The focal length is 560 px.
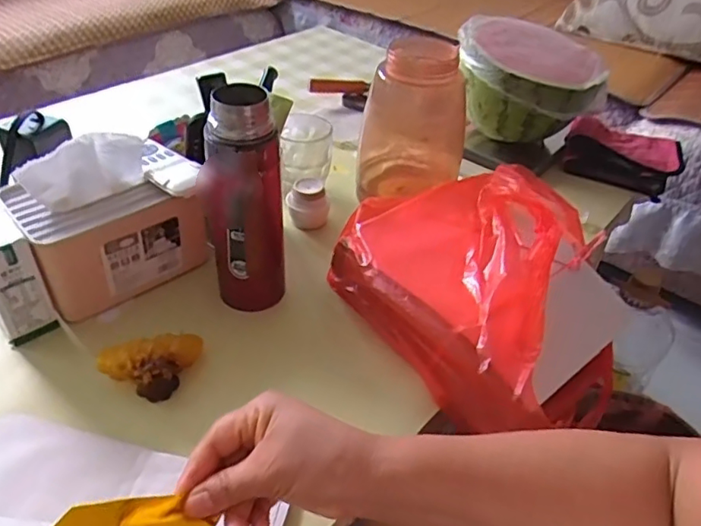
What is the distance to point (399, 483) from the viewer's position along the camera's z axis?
33.7cm

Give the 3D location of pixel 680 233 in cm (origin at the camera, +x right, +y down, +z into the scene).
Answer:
(67.3, -6.0, 114.9)

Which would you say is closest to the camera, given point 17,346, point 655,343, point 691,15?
point 17,346

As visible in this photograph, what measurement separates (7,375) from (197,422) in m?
0.17

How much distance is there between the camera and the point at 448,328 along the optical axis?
47.2 cm

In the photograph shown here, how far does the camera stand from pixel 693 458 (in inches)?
13.52

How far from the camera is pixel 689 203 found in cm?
111.7

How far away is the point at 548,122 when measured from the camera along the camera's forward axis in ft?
2.47

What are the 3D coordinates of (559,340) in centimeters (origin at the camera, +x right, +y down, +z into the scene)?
(35.0, 13.1, 94.4)

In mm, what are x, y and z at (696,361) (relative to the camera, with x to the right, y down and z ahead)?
(739, 210, 1201)

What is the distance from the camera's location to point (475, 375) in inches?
17.73

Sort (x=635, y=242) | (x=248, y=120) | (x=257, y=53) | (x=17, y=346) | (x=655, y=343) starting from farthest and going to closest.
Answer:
1. (x=635, y=242)
2. (x=257, y=53)
3. (x=655, y=343)
4. (x=17, y=346)
5. (x=248, y=120)

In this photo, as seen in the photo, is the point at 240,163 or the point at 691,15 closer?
the point at 240,163

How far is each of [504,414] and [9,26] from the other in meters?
1.35

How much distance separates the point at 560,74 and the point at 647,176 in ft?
0.72

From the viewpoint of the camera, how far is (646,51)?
141.7 centimetres

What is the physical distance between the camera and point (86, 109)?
101.4 centimetres

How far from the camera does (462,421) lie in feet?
1.55

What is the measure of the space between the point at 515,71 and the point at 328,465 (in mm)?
570

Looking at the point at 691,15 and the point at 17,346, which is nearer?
the point at 17,346

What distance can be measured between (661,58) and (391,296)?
131.1 cm

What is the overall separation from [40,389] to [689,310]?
4.137 feet

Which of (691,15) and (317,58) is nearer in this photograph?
(317,58)
